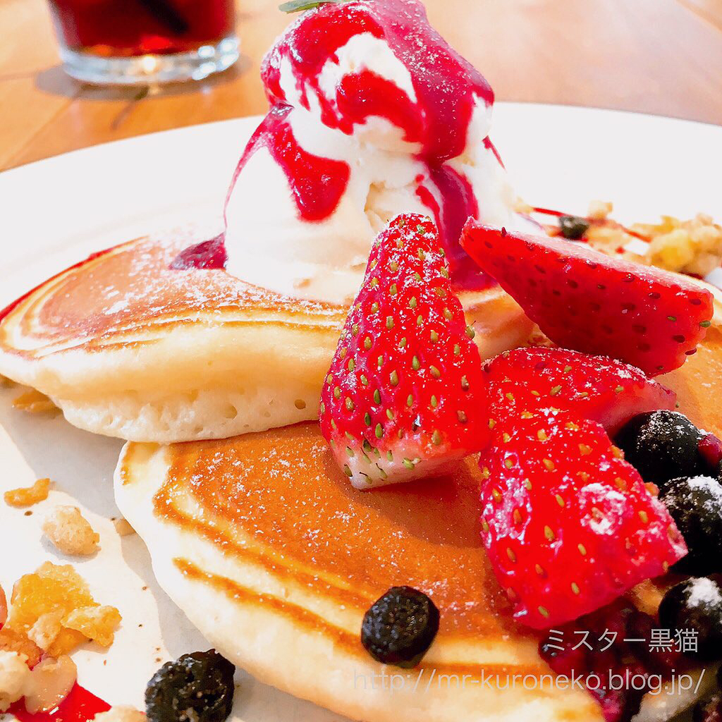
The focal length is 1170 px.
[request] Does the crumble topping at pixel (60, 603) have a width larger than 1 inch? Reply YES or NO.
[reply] NO
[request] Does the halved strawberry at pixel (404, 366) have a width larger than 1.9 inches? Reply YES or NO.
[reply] NO
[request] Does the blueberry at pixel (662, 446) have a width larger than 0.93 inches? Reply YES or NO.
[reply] NO
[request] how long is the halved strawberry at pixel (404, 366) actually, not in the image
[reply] 1.4 inches
